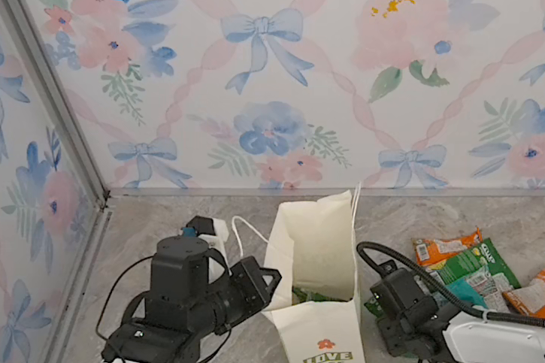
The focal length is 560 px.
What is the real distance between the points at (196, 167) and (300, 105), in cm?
28.5
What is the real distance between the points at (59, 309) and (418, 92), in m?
0.82
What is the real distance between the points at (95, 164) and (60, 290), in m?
0.28
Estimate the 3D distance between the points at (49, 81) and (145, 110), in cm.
17.1
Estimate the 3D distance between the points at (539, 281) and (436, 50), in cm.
46.3
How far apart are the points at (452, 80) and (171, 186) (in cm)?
64.4
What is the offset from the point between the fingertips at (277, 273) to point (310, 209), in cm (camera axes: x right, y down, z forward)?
4.5, -9.6, 6.3
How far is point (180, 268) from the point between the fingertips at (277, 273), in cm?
23.3
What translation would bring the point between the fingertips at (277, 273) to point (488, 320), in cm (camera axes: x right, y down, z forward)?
26.6, 5.1, -13.7
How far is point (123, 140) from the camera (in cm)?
116.3
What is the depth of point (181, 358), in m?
0.58
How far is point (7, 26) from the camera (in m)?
0.93
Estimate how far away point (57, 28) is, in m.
0.97
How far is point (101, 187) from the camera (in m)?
1.24
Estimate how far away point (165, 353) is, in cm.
56.4
